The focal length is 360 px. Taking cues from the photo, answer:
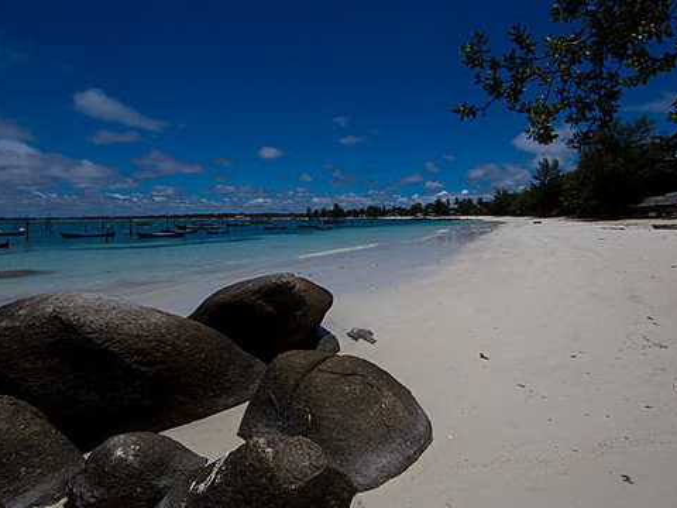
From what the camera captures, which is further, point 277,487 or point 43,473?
point 43,473

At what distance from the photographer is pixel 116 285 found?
13276 millimetres

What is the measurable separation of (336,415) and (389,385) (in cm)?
58

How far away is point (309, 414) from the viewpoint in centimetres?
293

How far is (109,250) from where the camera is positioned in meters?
33.0

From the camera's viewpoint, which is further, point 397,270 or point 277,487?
point 397,270

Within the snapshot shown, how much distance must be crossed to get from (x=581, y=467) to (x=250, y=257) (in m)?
21.2

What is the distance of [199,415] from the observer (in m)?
3.82

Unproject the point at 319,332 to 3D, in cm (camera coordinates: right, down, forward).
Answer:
(-25, 119, 551)

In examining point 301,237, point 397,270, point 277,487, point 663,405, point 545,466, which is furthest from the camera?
point 301,237

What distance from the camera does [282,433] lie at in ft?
10.1

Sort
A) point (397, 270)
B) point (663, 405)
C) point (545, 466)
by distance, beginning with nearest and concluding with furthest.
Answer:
point (545, 466) < point (663, 405) < point (397, 270)

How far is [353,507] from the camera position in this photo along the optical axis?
242cm

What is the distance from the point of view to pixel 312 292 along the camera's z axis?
500 centimetres

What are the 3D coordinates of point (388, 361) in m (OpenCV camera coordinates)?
(0.71, 1.48, 4.87)

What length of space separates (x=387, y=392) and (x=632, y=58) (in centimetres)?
344

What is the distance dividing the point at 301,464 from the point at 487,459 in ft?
5.35

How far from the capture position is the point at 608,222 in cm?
4075

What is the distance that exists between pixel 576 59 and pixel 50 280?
18.8 m

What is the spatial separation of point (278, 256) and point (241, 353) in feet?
62.0

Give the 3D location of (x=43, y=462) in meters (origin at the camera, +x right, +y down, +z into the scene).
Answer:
(-2.22, 1.59, 3.01)

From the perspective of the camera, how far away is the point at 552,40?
274 centimetres
